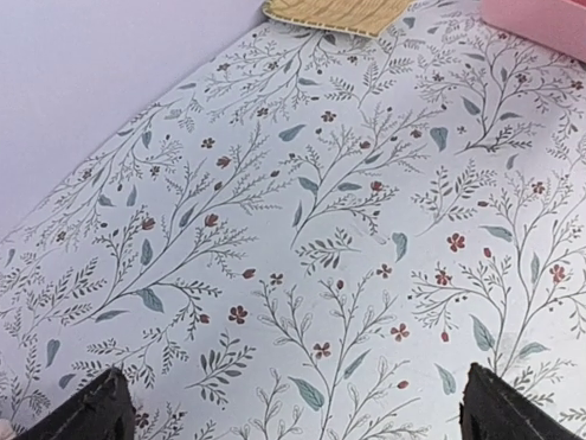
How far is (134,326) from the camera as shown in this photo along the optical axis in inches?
13.88

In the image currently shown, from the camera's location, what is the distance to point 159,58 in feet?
1.638

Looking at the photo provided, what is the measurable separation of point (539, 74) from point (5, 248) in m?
0.723

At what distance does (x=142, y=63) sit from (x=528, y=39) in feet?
1.719

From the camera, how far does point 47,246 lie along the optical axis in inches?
16.97

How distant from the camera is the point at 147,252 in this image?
394 millimetres

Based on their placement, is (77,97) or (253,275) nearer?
(253,275)

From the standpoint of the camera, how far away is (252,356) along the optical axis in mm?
317

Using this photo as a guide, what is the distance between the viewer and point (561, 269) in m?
0.291

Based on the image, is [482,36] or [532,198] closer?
[532,198]

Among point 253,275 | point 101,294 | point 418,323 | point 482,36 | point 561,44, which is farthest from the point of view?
point 482,36

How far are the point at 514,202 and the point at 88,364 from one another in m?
0.430

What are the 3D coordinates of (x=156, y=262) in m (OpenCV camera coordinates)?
(-0.135, 0.043, 0.385)

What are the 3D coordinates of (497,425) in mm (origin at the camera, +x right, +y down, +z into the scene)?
(46, 47, 75)

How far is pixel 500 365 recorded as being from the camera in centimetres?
26.8

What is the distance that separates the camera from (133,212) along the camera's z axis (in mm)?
426

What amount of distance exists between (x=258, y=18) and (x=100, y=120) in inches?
11.43

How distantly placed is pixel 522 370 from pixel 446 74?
34.0 cm

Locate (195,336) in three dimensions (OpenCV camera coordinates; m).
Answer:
(-0.084, 0.102, 0.337)

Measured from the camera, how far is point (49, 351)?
1.164ft

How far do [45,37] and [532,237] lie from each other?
547mm

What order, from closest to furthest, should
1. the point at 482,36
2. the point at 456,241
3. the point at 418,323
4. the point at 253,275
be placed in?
the point at 418,323 < the point at 456,241 < the point at 253,275 < the point at 482,36
